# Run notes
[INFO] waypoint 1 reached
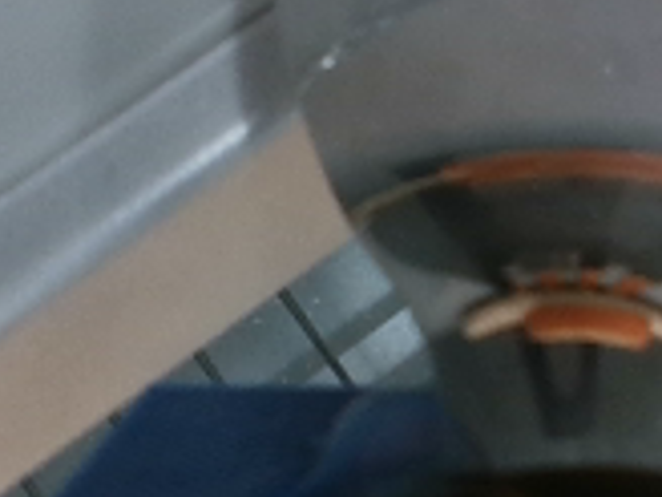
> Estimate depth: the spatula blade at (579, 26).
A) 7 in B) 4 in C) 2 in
B
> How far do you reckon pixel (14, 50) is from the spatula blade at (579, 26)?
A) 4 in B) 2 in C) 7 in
B
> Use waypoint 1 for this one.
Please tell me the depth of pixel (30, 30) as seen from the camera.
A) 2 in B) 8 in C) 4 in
C
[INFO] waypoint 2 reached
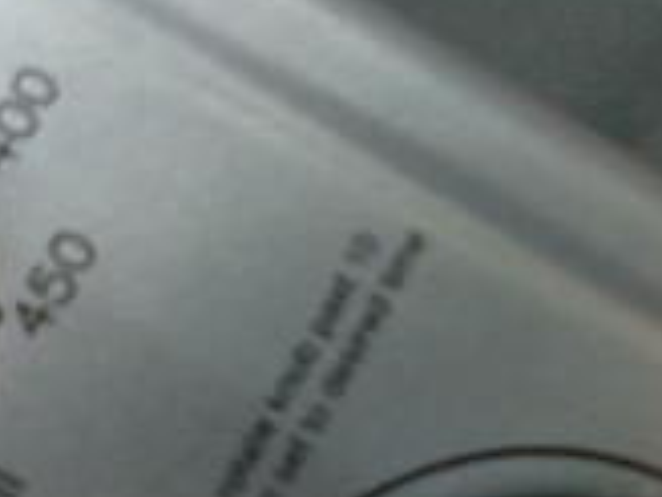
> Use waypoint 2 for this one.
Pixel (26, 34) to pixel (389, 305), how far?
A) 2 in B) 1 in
B
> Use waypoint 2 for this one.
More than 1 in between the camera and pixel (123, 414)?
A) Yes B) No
A
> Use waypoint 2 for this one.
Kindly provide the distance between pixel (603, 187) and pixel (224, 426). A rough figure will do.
1 in
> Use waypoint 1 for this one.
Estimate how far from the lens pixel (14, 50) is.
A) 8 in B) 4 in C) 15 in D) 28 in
B
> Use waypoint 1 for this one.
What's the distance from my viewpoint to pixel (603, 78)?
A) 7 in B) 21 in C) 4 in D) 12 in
C
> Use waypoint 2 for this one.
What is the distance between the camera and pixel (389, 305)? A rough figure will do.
3 in
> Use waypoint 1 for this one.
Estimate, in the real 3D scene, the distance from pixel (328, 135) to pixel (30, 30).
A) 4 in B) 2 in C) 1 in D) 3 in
C
